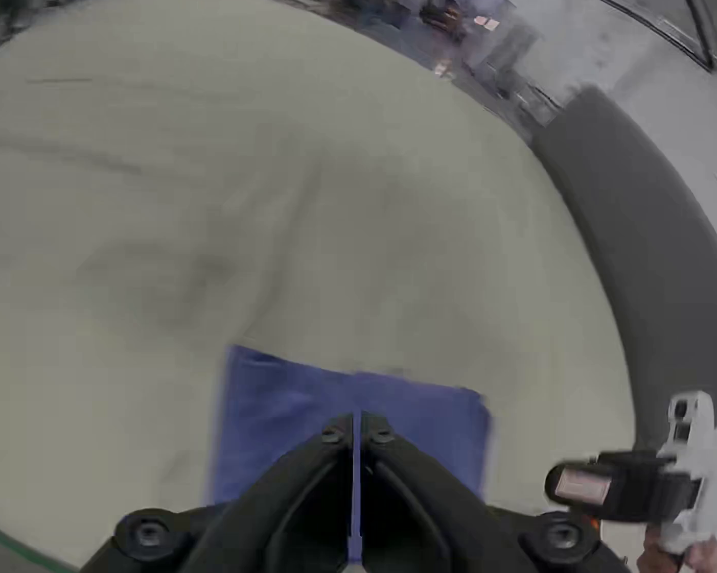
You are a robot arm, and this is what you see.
Input: Is it the spot at pixel <387, 67> or the spot at pixel <269, 424> that's farther from the camera?
Output: The spot at pixel <387, 67>
Input: What's the camera's distance to the spot at pixel <350, 390> (cm)?
Output: Approx. 25.4cm
Input: The spot at pixel <262, 177> and the spot at pixel <492, 89>: which one is nearer to the camera?
Output: The spot at pixel <262, 177>
Input: Please tell me the depth of the spot at pixel <256, 119> as seen from the camera. [cm]
Output: Approx. 35.5cm
Input: distance from camera to the spot at pixel <410, 331> (cm)?
Output: Approx. 31.7cm
Input: The spot at pixel <387, 67> and the spot at pixel <262, 177>: distance (cm)?
Output: Approx. 75.3cm
